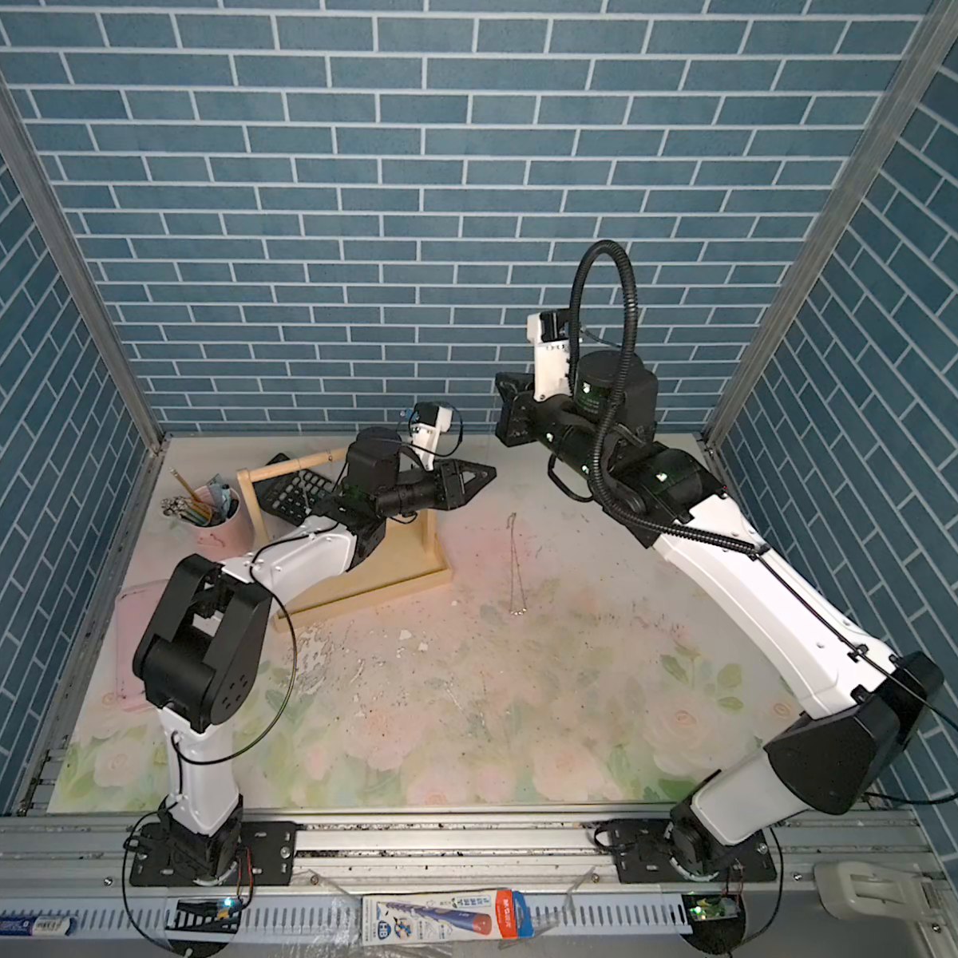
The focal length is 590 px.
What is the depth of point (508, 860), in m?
0.76
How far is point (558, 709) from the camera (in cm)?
88.1
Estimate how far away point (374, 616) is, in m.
0.97
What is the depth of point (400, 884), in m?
0.74
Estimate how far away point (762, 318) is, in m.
1.06
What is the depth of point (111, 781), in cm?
80.9
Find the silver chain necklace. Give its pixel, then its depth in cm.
(517, 595), 99.9 cm
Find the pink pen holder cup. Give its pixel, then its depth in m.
(217, 520), 0.944 m
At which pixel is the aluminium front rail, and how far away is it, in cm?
(45, 861), 76.6 cm
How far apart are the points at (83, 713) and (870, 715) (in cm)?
95.1
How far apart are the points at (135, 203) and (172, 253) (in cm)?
8.7
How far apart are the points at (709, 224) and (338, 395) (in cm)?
71.6
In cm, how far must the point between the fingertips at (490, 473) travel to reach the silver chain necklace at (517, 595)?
26.1
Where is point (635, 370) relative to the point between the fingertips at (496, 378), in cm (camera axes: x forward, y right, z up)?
-19.8, 9.3, -3.1
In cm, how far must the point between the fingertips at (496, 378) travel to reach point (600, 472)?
23.3
